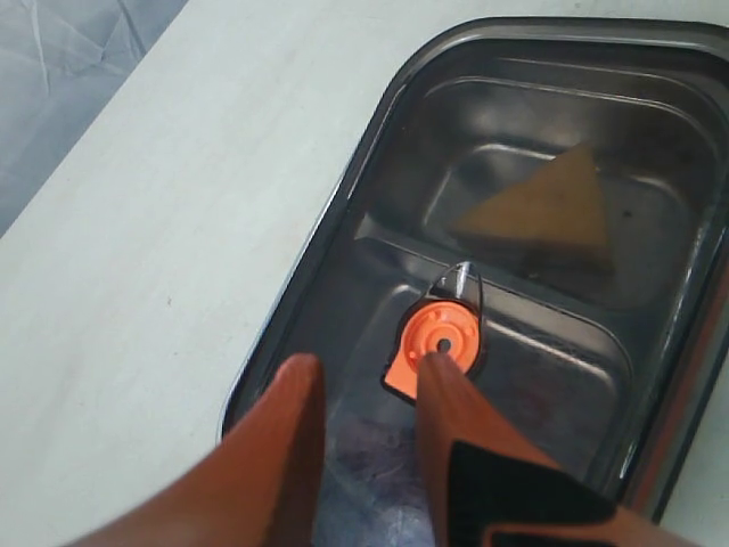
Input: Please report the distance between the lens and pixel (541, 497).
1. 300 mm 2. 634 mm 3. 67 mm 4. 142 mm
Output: 3.
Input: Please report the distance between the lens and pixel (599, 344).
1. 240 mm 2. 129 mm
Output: 1.
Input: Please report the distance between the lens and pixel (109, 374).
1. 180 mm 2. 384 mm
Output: 2.
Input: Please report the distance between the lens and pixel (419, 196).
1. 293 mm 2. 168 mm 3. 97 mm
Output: 1.
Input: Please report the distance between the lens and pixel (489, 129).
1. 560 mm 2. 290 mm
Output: 2.
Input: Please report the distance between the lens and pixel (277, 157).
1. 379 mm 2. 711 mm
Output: 1.
